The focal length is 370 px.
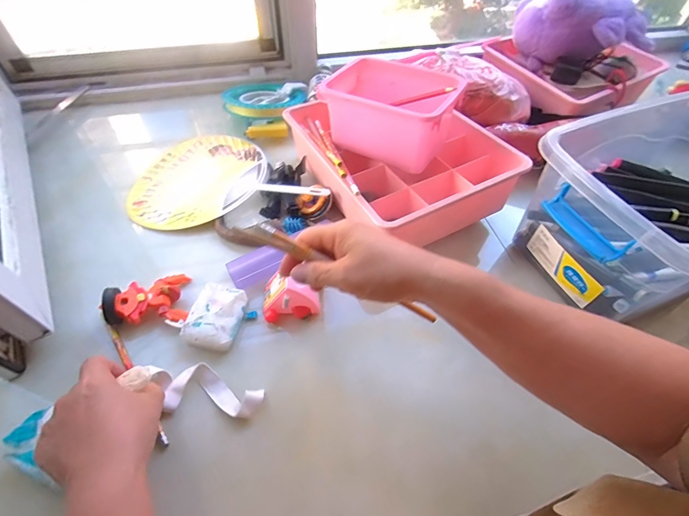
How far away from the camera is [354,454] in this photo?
359 mm

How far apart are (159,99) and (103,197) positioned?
0.235 meters

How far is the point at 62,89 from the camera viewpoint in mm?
736

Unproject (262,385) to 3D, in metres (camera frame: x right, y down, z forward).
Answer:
(-0.090, 0.140, 0.402)

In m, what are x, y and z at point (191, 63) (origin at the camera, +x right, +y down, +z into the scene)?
(-0.331, -0.422, 0.795)

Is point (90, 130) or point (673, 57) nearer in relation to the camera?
point (90, 130)

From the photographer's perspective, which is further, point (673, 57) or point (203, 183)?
point (673, 57)

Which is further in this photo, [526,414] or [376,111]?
[376,111]

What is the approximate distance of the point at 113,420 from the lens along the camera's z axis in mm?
297

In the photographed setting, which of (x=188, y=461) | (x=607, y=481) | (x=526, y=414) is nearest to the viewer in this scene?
(x=607, y=481)

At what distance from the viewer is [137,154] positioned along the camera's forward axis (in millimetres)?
776

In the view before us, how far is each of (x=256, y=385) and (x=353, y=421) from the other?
111 millimetres

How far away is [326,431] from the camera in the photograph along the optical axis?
0.371m

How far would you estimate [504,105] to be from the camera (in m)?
0.627

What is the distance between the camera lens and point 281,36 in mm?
777

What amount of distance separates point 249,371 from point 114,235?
529mm

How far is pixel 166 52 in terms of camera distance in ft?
2.603

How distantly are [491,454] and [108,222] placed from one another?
2.552 ft

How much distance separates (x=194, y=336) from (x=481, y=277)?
30.8cm

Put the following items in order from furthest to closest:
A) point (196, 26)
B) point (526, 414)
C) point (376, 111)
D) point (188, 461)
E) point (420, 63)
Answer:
point (196, 26), point (420, 63), point (376, 111), point (526, 414), point (188, 461)

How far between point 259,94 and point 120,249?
1.393 feet

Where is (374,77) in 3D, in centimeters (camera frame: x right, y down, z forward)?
(4.7, -27.8, 56.5)

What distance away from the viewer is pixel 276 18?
2.478 ft
